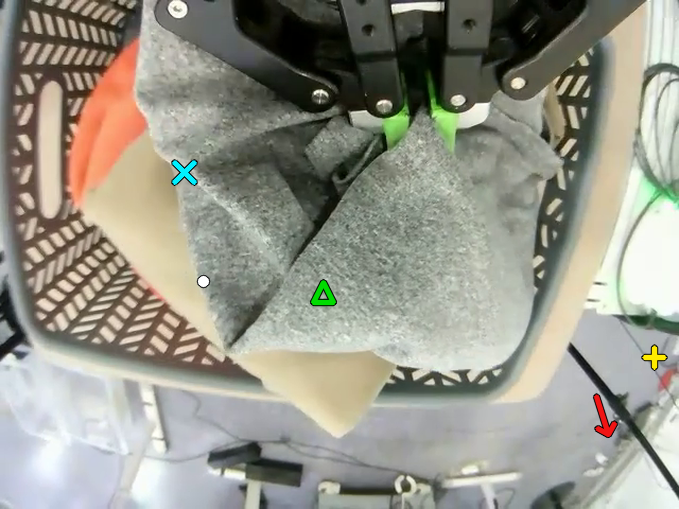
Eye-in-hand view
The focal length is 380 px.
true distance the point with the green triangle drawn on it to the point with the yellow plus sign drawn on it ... 2371 millimetres
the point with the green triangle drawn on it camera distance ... 98 millimetres
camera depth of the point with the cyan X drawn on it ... 105 millimetres
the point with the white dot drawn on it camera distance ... 103 millimetres
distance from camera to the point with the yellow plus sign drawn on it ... 1577 millimetres
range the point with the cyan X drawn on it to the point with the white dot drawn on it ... 32 millimetres
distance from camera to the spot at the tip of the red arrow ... 1789 millimetres
